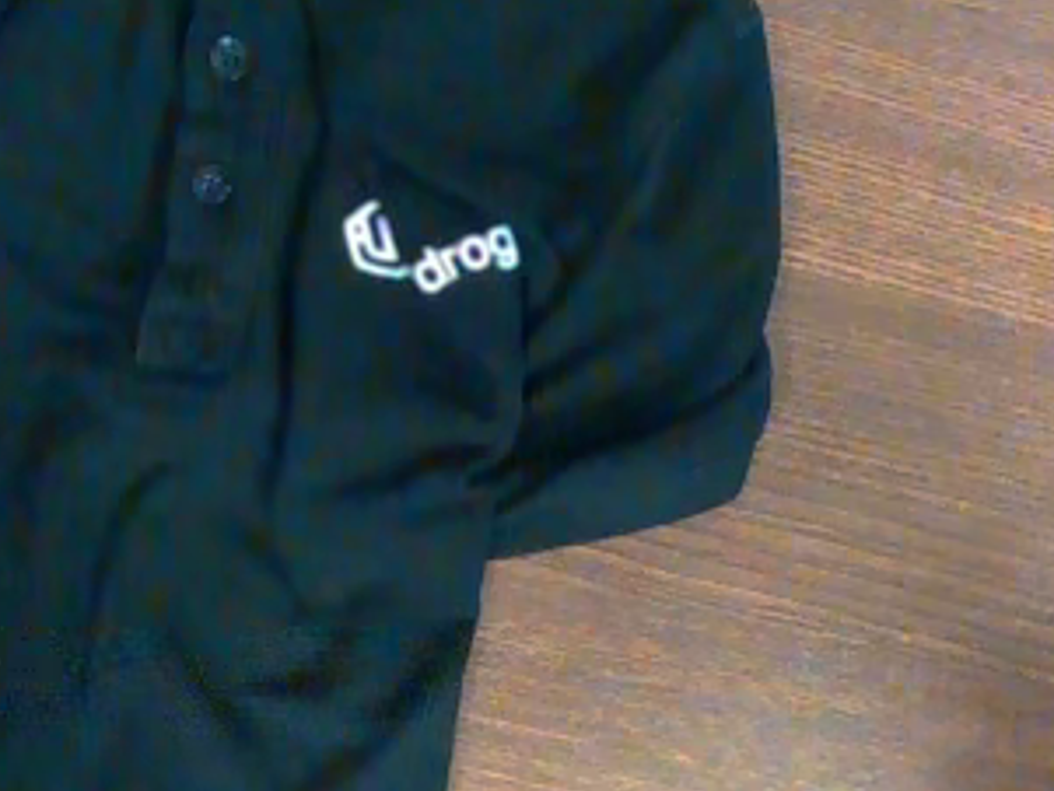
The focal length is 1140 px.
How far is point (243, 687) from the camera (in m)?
0.320
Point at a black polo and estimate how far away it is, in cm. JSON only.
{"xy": [120, 264], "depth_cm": 31.7}
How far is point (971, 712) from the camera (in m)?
0.339
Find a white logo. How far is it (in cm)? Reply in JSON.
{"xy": [484, 250], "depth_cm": 31.0}
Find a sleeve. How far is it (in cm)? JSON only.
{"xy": [649, 288], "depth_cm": 31.4}
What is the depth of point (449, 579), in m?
0.321
